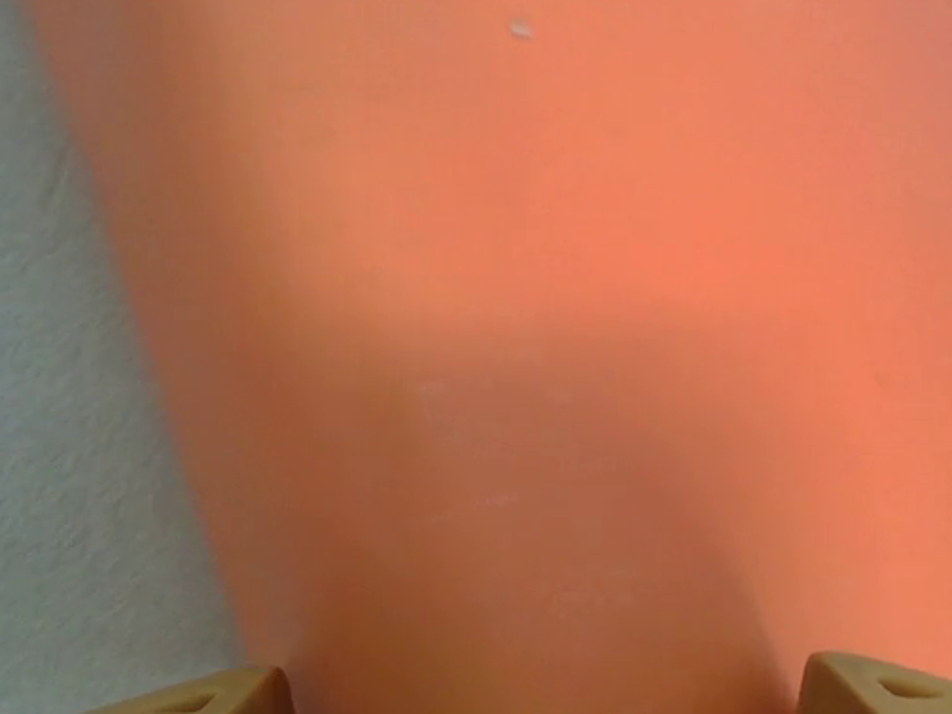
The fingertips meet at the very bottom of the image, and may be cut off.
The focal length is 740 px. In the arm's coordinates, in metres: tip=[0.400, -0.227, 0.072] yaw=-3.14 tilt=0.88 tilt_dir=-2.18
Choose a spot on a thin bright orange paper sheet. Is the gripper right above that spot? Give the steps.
Thin bright orange paper sheet: at (589, 313)
Spot straight below the gripper: (539, 690)
Gap right in the image ≈ -0.007 m (measured parallel to the ground, though from here the point appears right of the landing spot)
Gap up in the image ≈ 0.043 m
Image right, in the arm's axes = (cos(yaw), sin(yaw)) = (cos(-3.14), sin(-3.14)) = (-1.000, -0.002)
Image up, in the arm's axes = (-sin(yaw), cos(yaw)) = (0.002, -1.000)
Move = gap right · image right + gap up · image up = -0.007 · (-1.000, -0.002) + 0.043 · (0.002, -1.000) = (0.007, -0.043) m
New position = tip + move = (0.400, -0.227) + (0.007, -0.043) = (0.407, -0.270) m
Distance to move = √(0.007² + (-0.043)²) = 0.044 m
Lined up (within 0.02 m)? 0.044 ≥ 0.02, so no
